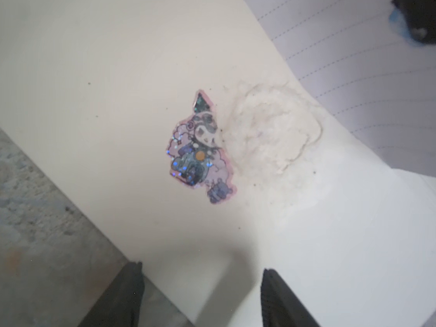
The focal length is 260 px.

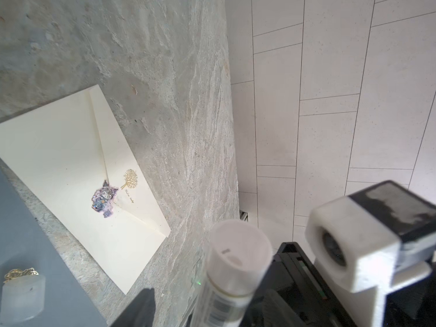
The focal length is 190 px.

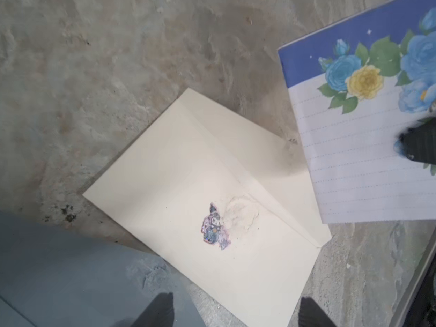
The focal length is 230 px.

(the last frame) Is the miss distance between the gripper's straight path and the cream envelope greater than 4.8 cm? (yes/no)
No
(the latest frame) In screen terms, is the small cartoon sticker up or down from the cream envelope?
down
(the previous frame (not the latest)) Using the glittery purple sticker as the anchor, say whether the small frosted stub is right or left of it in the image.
left
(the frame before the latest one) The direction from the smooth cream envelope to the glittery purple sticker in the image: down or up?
down
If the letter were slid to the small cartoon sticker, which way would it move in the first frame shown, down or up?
down
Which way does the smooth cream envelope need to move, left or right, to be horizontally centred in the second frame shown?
right
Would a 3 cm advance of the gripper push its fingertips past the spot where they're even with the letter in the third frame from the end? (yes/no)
Yes
